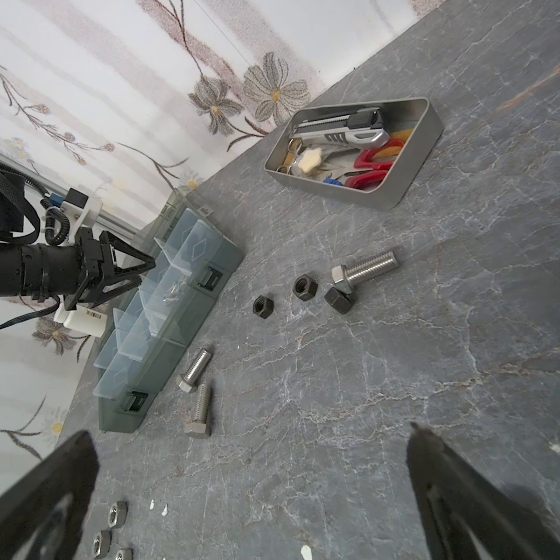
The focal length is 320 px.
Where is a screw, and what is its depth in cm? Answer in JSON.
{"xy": [346, 276], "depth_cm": 26.0}
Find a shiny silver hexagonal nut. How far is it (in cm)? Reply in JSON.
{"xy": [119, 508], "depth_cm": 38.8}
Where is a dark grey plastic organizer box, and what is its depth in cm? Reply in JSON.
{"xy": [409, 113], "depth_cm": 28.7}
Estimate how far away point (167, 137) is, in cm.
62.1
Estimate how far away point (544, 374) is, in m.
0.164
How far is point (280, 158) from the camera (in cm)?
42.7
